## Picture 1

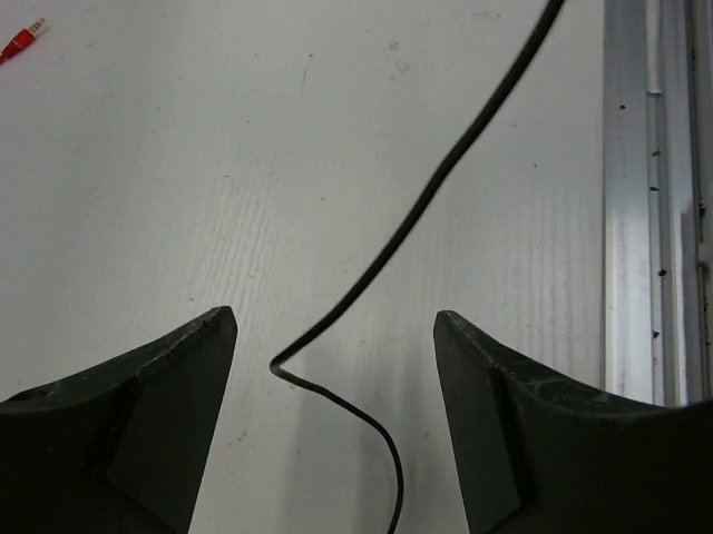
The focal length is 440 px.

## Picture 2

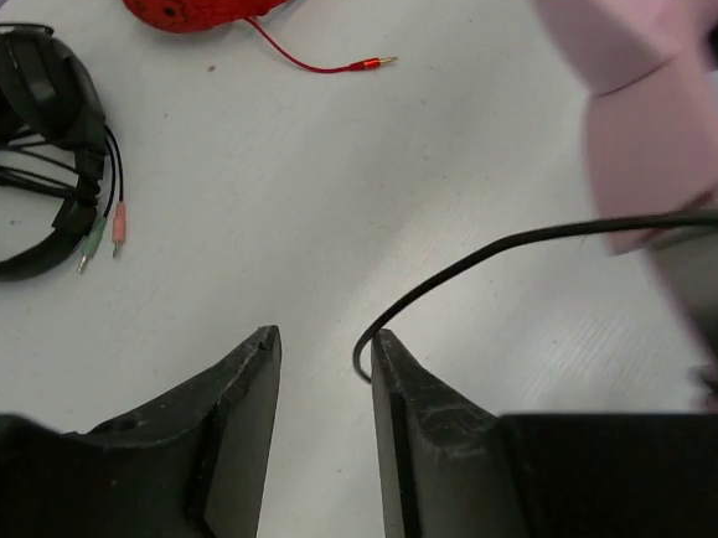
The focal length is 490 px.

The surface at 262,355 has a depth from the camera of 12.0 centimeters.
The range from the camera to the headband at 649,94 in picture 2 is 9.7 centimeters.
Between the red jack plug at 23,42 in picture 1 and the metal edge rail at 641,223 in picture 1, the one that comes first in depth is the metal edge rail.
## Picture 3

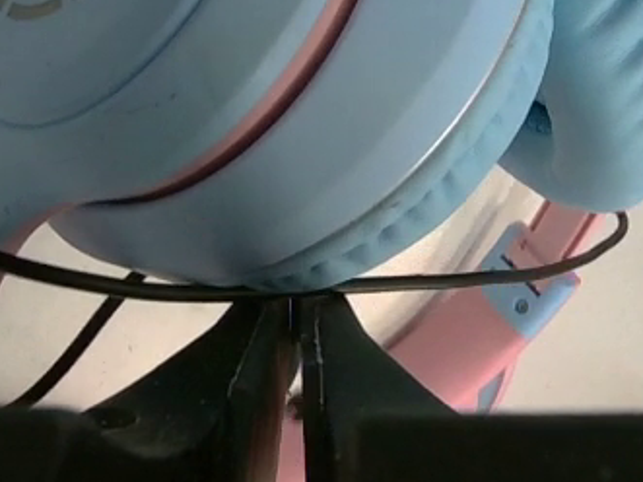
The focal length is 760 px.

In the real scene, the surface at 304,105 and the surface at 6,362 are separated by 12.5 centimeters, point to point.
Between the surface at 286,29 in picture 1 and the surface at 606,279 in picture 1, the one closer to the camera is the surface at 606,279 in picture 1.
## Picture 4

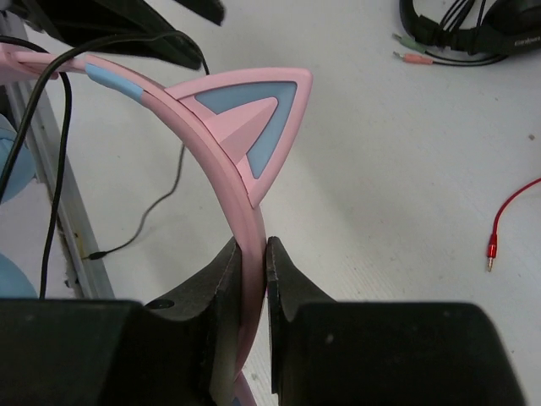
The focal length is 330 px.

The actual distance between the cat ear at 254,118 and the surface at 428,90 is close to 34.7 centimeters.
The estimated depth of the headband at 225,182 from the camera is 11.5 centimeters.
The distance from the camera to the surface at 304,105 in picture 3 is 8.2 centimeters.
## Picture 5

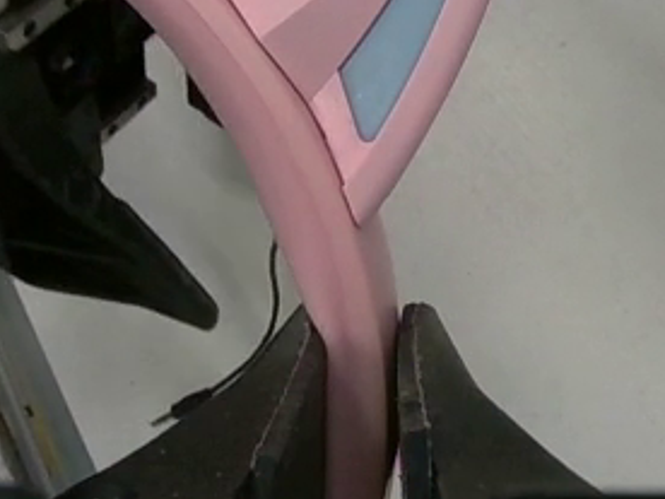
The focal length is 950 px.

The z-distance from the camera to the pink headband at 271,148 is 11.6 centimeters.
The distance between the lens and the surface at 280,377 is 11.3 centimeters.
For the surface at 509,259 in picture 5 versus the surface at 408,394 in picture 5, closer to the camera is the surface at 408,394 in picture 5.
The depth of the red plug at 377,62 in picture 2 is 39.3 centimeters.
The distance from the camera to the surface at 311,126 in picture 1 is 24.0 centimeters.
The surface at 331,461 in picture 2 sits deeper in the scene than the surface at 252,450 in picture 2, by 21.5 centimeters.
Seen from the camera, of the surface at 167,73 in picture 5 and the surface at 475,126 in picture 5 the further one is the surface at 167,73 in picture 5.
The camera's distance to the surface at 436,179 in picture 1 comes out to 21.4 centimeters.
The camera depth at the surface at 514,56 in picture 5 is 41.9 centimeters.
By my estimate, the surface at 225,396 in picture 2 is 9.0 centimeters from the camera.
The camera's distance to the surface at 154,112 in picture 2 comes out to 40.4 centimeters.
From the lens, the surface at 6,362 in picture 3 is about 17.6 centimeters away.
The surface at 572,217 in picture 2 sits 35.4 centimeters from the camera.
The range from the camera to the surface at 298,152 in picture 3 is 8.4 centimeters.
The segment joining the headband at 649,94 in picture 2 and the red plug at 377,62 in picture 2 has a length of 32.7 centimeters.
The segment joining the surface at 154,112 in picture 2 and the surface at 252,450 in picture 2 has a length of 37.3 centimeters.
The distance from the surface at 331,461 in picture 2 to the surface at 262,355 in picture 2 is 23.1 centimeters.
